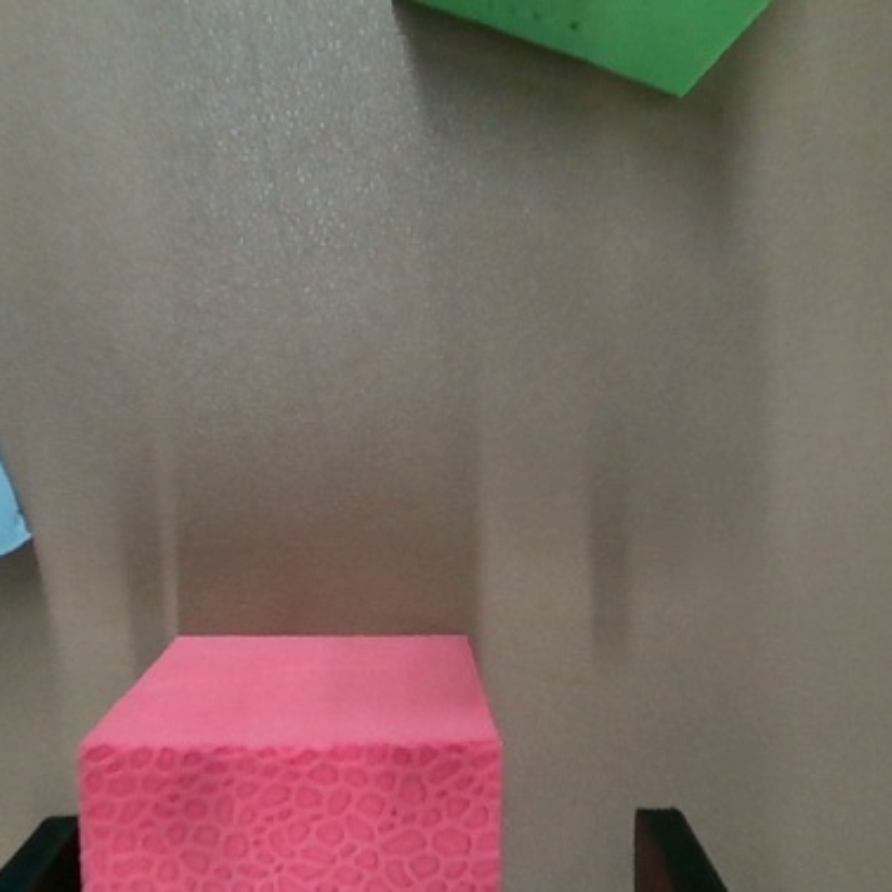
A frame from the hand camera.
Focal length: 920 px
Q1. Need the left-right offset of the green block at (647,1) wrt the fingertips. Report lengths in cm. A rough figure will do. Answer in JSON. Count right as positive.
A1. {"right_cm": 5}

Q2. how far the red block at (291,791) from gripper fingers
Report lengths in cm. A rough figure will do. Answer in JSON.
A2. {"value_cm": 4}

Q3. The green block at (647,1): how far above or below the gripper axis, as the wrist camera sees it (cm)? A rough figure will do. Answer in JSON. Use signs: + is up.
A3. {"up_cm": 14}

